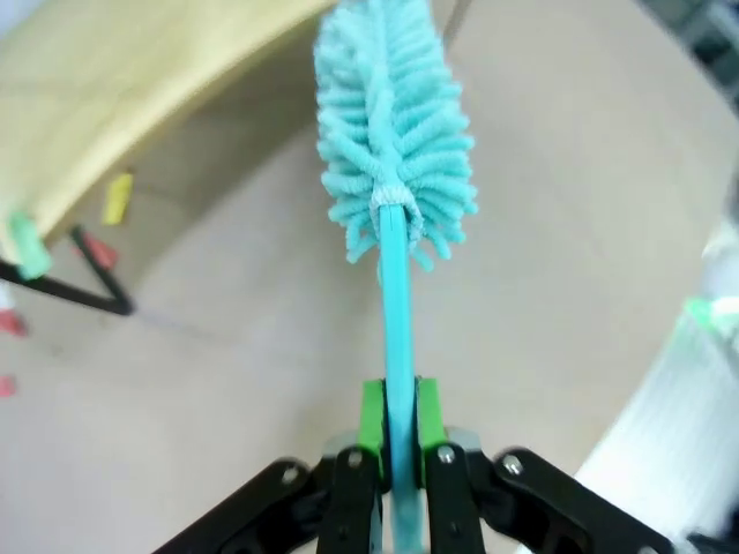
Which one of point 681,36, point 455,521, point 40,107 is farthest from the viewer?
point 681,36

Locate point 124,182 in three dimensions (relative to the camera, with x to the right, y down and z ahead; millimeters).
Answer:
(-230, -94, 331)

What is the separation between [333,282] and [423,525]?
0.238 metres

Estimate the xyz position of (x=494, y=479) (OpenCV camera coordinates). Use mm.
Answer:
(30, 49, 94)

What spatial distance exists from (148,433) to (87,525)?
0.407ft

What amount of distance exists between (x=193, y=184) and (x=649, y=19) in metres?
0.715

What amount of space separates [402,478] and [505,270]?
0.270 meters

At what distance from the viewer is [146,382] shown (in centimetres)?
30.5

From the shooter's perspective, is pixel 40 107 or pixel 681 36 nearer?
pixel 40 107

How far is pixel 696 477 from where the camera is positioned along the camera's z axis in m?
0.491

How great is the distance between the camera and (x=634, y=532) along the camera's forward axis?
67mm

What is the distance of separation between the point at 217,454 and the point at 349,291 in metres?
0.172

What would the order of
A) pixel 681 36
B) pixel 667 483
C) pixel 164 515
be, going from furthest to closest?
pixel 681 36
pixel 667 483
pixel 164 515

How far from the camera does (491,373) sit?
34.2cm

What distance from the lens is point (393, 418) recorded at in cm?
12.9

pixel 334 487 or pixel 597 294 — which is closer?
pixel 334 487

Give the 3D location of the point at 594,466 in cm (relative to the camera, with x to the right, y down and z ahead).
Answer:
(29.9, 24.8, 47.9)

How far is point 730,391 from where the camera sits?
0.527 metres

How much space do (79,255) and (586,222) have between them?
485 millimetres

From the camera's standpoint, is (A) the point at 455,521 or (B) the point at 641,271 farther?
(B) the point at 641,271

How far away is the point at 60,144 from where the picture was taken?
0.171 metres

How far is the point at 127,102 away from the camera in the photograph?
7.08 inches

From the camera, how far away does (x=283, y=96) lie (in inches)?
14.41
